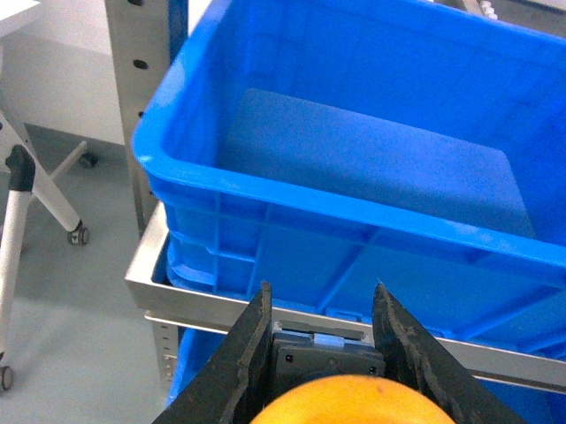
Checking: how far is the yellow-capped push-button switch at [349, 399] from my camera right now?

0.059 m

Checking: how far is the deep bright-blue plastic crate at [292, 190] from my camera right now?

0.187 m

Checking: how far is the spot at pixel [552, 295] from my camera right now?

0.237 m

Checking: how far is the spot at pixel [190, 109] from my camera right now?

0.239 m

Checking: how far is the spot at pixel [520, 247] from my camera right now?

0.200 m

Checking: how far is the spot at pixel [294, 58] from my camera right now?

0.441 m

